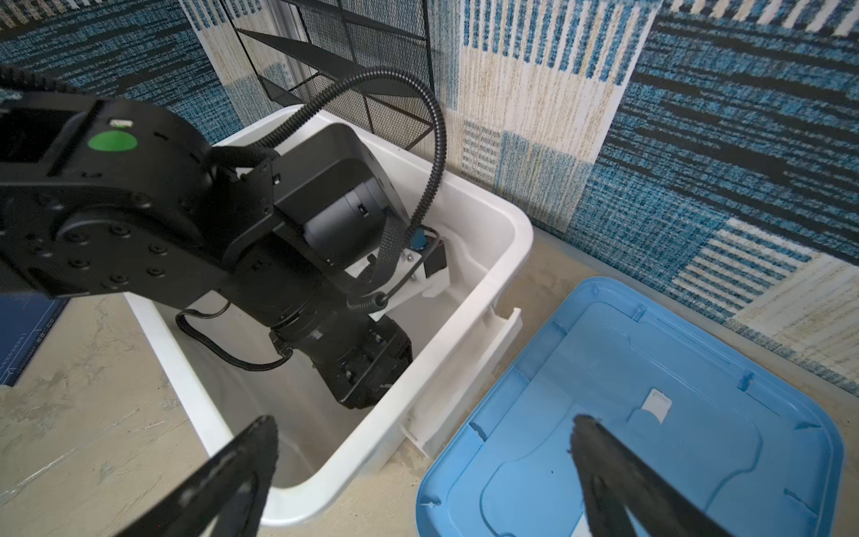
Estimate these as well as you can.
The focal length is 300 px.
Q1. If the camera swivels sideways, in which direction, right or left, does the blue lid near (744,444) get centred before it is lost?
a. right
b. left
A1. a. right

Q2. If you stood where the camera is, facing the same way, which way, left or right, would you turn your head to look straight at the blue lid near (744,444)?
a. left
b. right
A2. b. right

